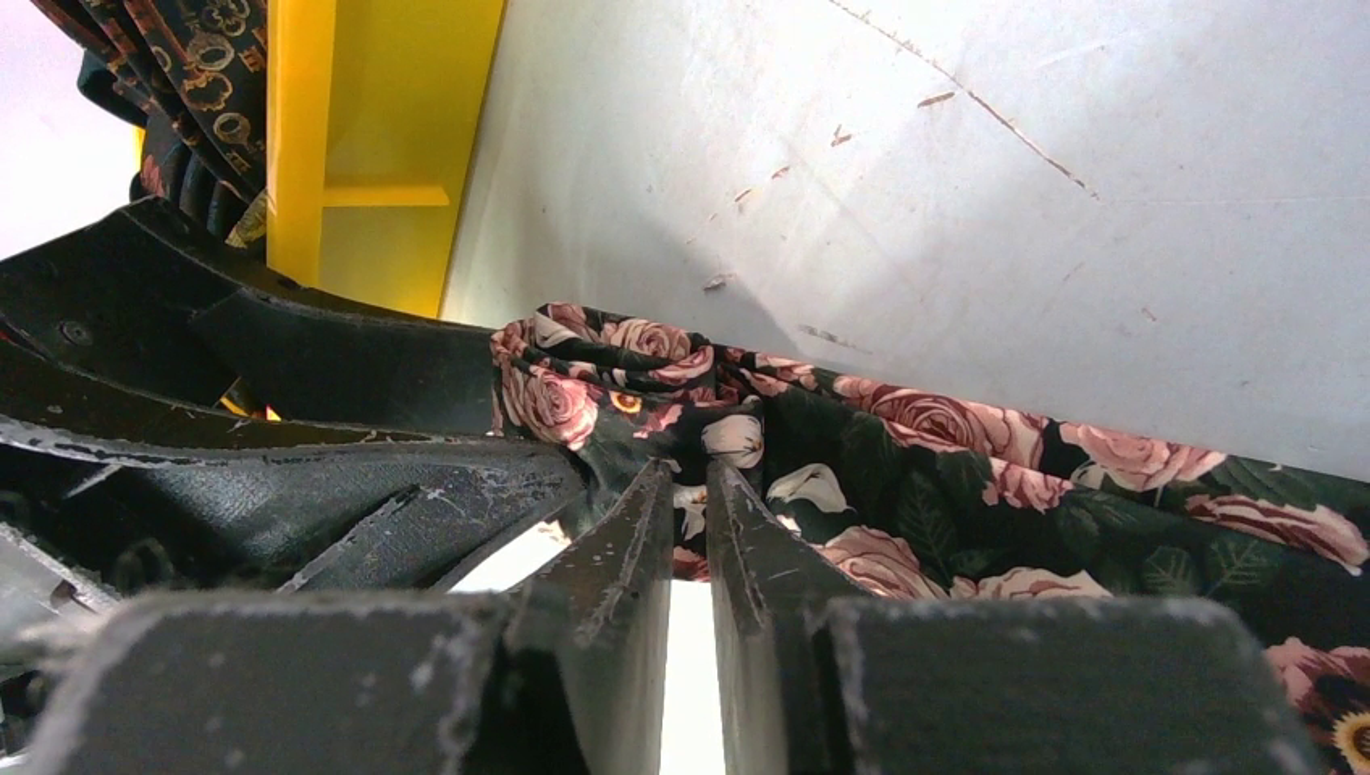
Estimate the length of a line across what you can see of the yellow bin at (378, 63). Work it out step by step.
Actual span ~ 6.0 cm
Edges: (268, 155), (469, 158)
Apparent span = sqrt((469 - 268)**2 + (158 - 155)**2) = 201 px
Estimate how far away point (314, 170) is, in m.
0.18
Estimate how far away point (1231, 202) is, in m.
0.09
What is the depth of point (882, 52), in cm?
12.0
